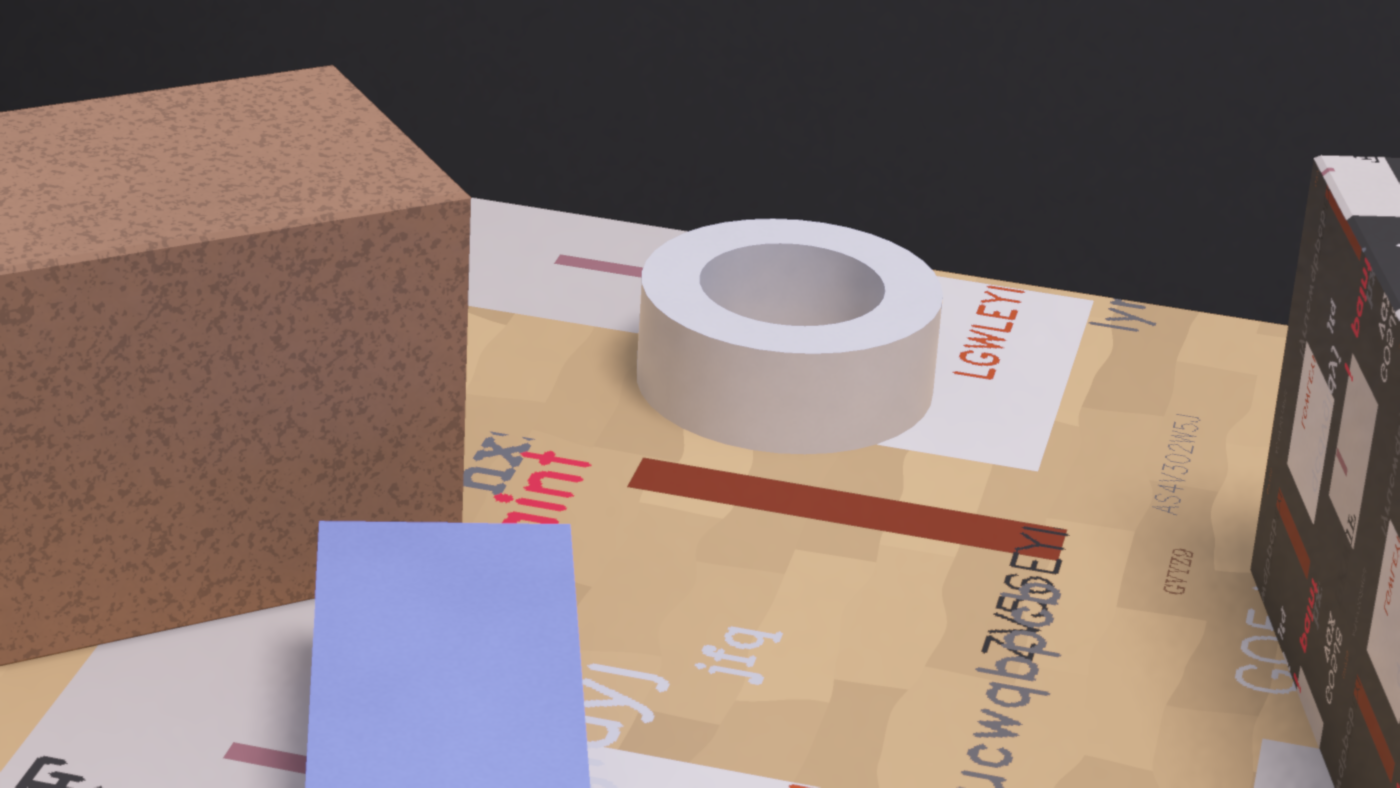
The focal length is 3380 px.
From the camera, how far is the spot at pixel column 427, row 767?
438 mm
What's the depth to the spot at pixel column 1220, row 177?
840 mm
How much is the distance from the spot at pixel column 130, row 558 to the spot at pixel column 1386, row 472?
181 mm
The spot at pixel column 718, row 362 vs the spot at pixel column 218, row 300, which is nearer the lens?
The spot at pixel column 218, row 300
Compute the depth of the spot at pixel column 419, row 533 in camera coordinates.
490 mm
